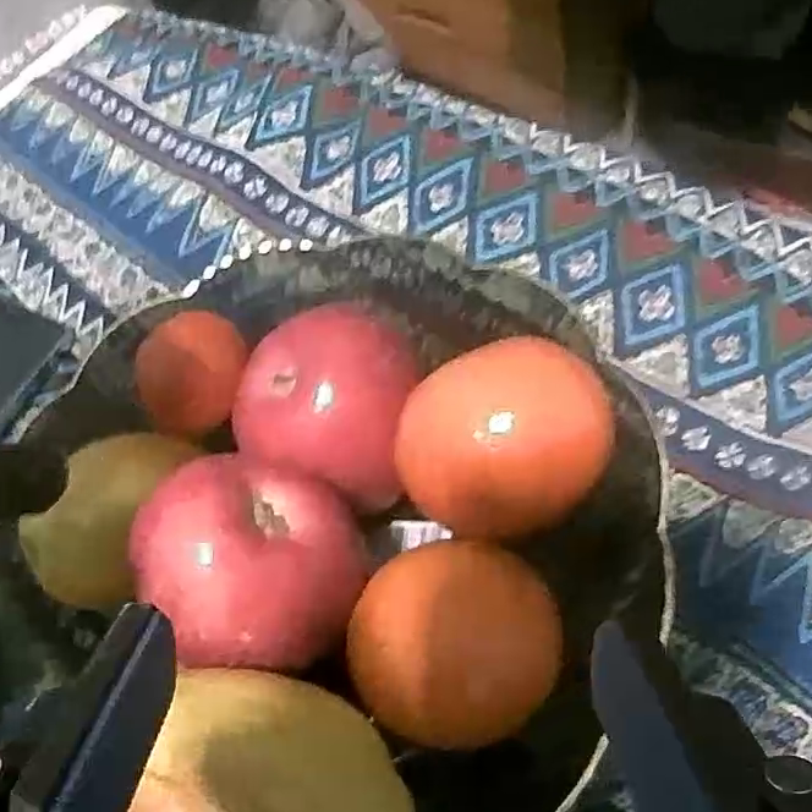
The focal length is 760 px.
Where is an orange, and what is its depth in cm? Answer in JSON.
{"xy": [455, 631], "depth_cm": 19.9}
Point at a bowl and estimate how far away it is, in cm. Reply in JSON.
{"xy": [495, 802], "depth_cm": 18.3}
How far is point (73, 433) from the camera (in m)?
0.281
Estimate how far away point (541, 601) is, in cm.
20.7
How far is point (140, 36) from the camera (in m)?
0.450
